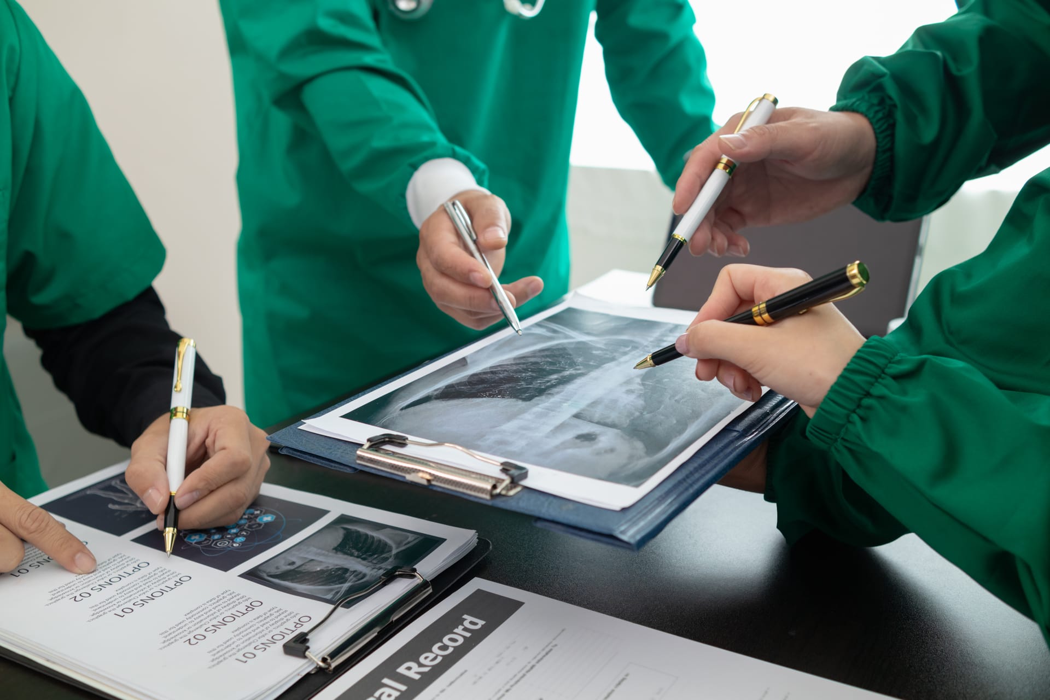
In this image, the depth of the black and gold pen at <786, 304> is roughly 69 cm.
The navy blue clipboard at <585, 514> is at a depth of 61 cm.
A straight line from the black and gold pen at <786, 304> to the navy blue clipboard at <585, 514> would be 19 cm long.
From the lens, the point at <1025, 331> is about 69 cm away.
Comparing the point at <389, 185> and the point at <940, 482>, the more distant object is the point at <389, 185>.
The estimated depth of the point at <1034, 569> from the camera is 59 cm.
